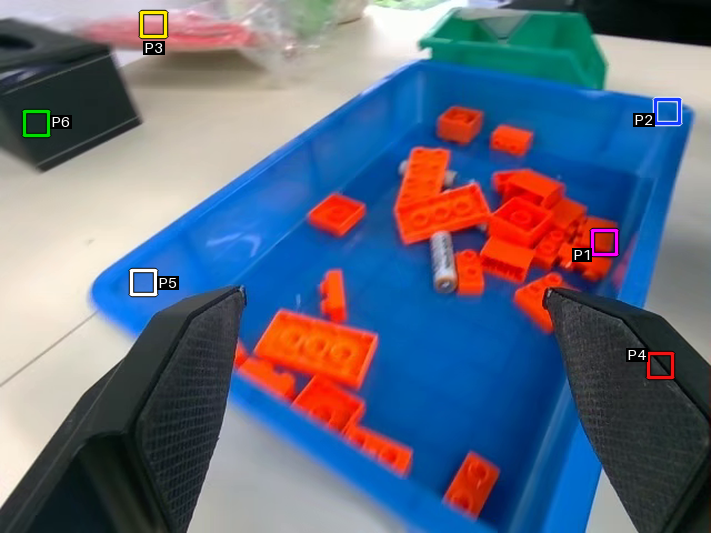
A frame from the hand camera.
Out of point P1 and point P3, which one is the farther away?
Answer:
point P3
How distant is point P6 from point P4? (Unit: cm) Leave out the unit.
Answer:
49.2
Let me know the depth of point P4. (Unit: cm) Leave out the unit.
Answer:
6.5
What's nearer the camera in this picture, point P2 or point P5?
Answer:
point P5
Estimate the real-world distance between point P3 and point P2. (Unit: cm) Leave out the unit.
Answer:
50.6
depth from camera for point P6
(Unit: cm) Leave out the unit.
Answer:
39.6
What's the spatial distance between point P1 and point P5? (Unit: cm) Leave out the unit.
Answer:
27.0
